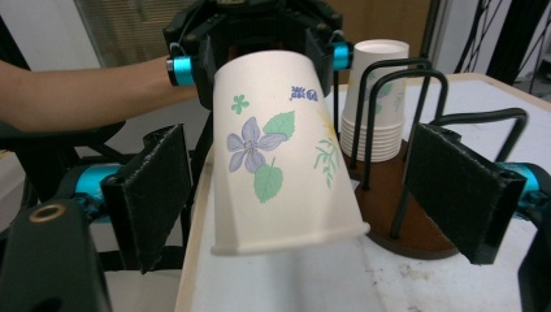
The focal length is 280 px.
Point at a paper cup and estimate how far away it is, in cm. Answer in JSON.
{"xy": [286, 204], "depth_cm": 10.4}
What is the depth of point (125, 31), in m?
1.794
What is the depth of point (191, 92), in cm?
33.9
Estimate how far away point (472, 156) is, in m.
0.066
